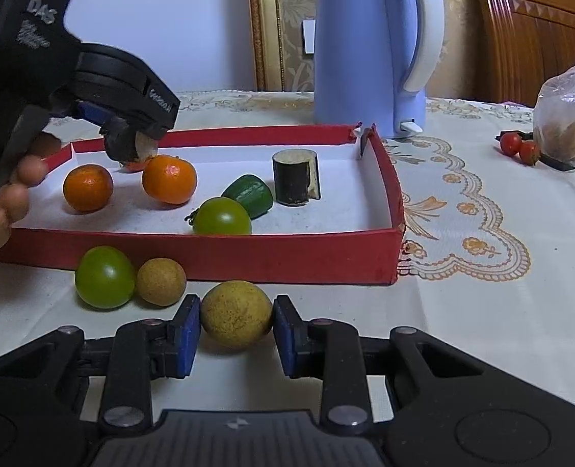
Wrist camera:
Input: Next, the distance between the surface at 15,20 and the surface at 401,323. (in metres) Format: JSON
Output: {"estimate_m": 0.210}
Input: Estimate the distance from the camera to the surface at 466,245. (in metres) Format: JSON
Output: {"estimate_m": 0.236}
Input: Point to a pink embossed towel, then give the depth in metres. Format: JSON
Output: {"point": null, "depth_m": null}
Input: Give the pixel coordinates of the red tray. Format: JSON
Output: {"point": [291, 250]}
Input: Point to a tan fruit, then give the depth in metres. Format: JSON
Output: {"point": [236, 313], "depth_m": 0.132}
